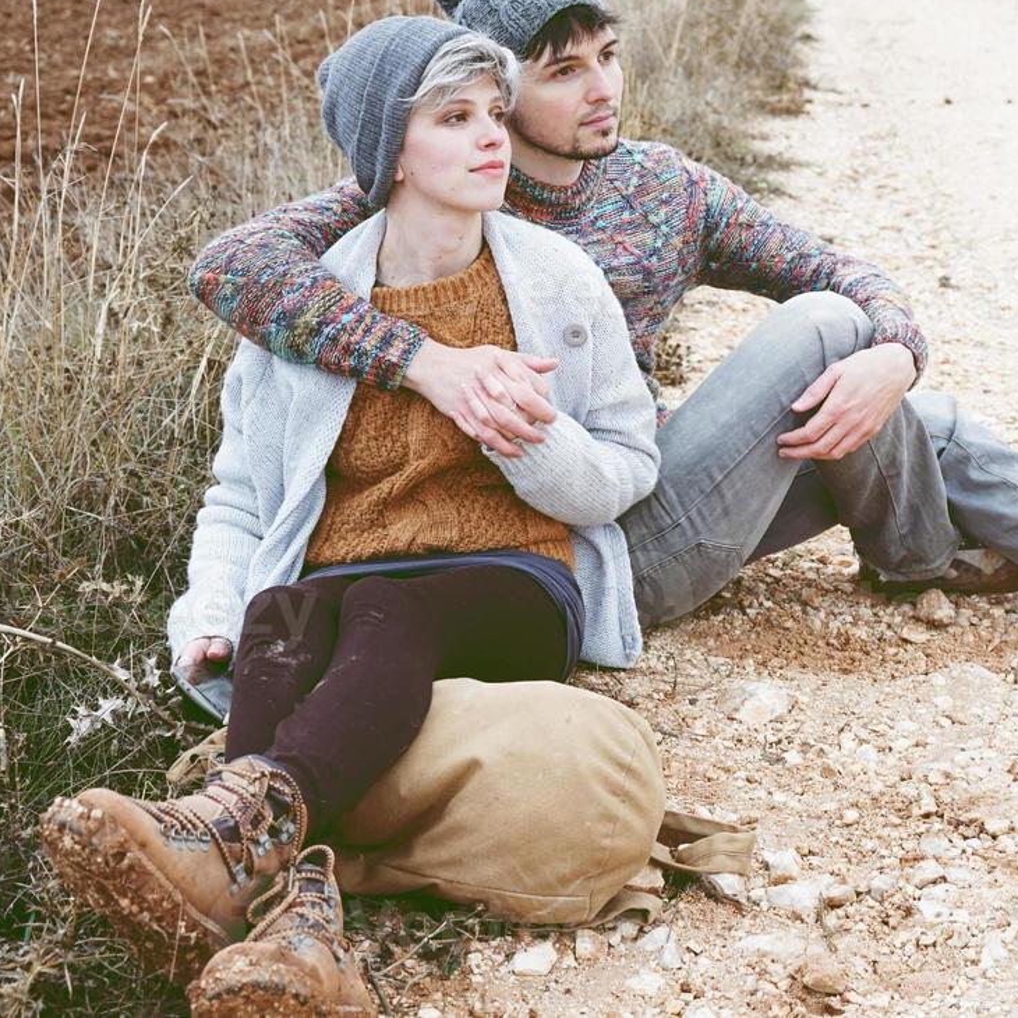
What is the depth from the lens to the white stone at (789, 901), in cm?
232.2
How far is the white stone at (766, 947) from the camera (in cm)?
221.9
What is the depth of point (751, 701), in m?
2.873
